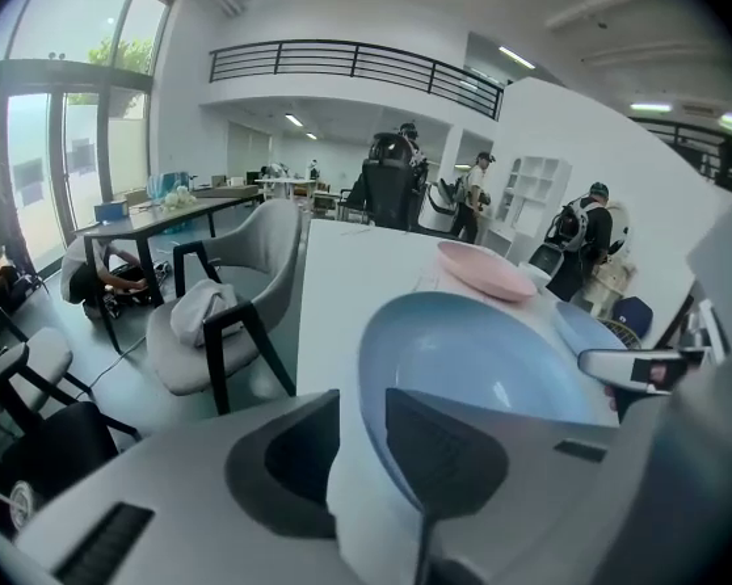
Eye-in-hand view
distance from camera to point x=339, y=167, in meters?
Maybe 5.528 m.
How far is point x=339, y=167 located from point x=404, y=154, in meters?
Looks like 5.734 m.
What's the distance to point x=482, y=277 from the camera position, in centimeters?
43.0 cm, roughly.
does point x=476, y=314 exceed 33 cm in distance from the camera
No.
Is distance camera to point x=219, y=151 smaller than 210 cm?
No.
